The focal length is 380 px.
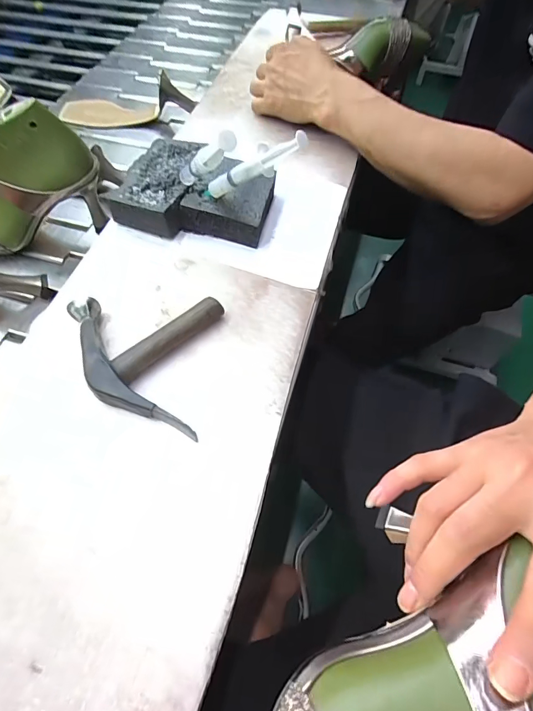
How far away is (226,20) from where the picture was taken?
872 millimetres

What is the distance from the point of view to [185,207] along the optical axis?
403mm

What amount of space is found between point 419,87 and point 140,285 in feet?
7.528

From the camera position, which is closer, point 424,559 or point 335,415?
point 424,559

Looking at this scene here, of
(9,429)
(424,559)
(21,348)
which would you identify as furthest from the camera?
(21,348)

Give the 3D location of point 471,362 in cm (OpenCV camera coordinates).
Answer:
(55.8, 1.9, 104.6)

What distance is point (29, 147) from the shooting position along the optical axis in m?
0.399

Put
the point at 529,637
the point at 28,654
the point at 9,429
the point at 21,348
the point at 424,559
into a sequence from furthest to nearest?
the point at 21,348, the point at 9,429, the point at 28,654, the point at 424,559, the point at 529,637

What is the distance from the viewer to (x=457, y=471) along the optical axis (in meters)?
0.238

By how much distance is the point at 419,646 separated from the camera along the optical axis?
0.640ft

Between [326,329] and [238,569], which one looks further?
[326,329]

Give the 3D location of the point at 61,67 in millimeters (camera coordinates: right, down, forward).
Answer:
(-418, -587, 783)

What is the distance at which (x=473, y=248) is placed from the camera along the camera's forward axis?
673mm

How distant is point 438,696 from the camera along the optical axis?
17.7 centimetres

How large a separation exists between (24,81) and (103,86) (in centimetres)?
17.3

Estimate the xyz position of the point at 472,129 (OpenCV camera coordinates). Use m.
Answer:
(0.231, -0.253, 0.430)

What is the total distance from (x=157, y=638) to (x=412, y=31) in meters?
0.738

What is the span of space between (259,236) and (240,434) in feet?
0.695

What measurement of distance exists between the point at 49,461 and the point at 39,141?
1.068 ft

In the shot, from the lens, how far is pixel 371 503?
257mm

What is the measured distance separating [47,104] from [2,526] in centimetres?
71.3

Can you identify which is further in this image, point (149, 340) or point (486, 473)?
point (149, 340)

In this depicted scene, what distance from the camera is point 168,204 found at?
1.318 ft
